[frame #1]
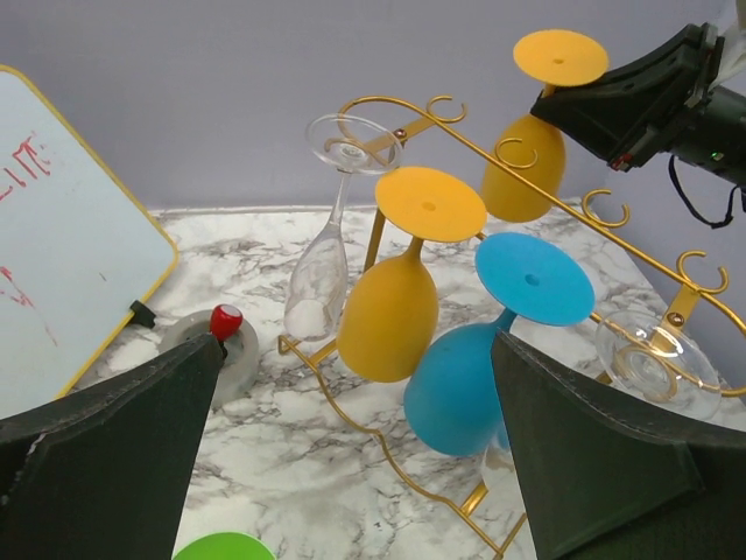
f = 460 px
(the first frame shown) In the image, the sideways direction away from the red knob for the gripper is right.
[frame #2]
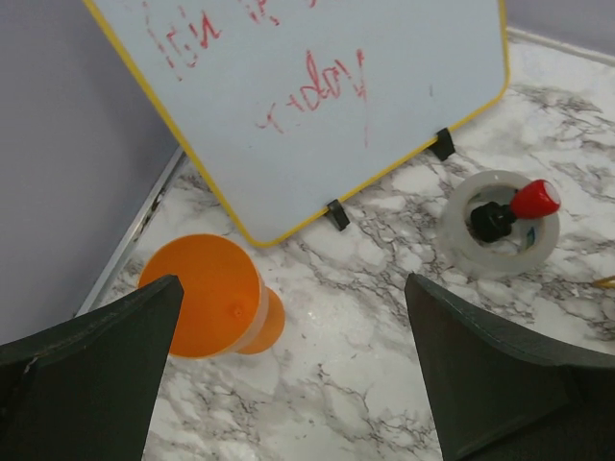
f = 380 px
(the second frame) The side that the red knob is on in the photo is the right.
